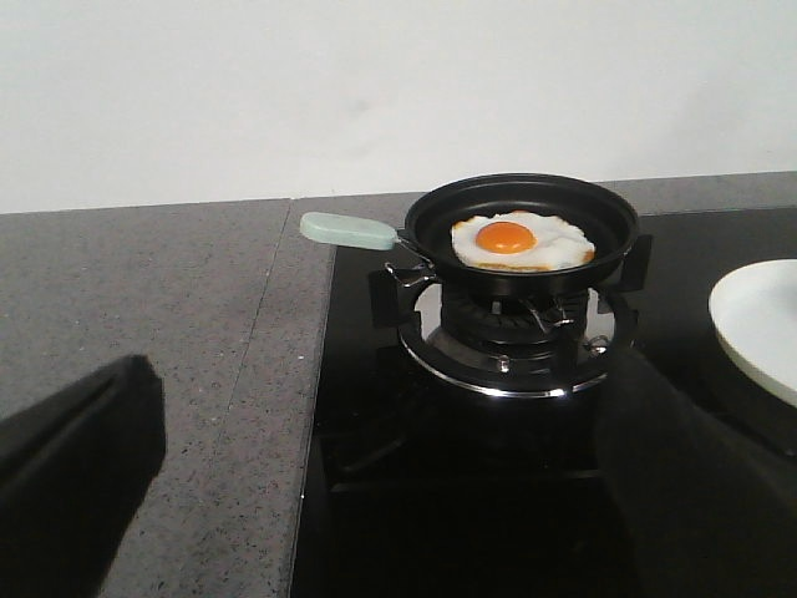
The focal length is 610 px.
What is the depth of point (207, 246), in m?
0.624
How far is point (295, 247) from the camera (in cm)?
61.5
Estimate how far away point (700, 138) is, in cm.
69.7
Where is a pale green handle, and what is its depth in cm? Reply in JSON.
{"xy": [321, 227], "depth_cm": 38.5}
